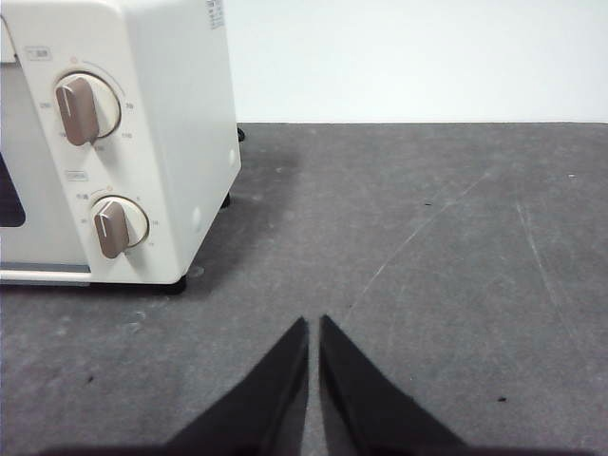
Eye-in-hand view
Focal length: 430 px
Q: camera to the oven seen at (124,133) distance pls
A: around 24.6 cm
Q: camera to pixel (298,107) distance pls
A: around 69.2 cm
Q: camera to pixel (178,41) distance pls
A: around 28.2 cm
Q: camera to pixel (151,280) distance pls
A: around 30.1 cm
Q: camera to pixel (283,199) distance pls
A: around 47.1 cm
